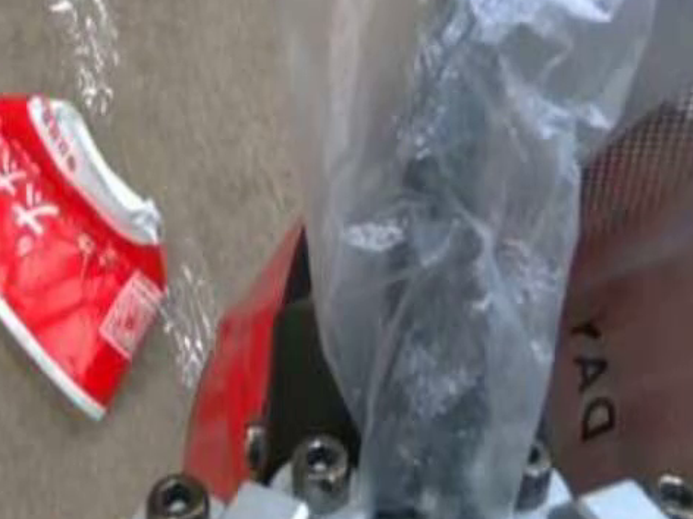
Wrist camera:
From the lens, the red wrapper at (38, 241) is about 42.4 cm away.
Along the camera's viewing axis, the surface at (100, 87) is 49.6 cm out.
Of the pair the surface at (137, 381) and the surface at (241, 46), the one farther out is the surface at (241, 46).
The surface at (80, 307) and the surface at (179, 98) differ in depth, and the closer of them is the surface at (80, 307).
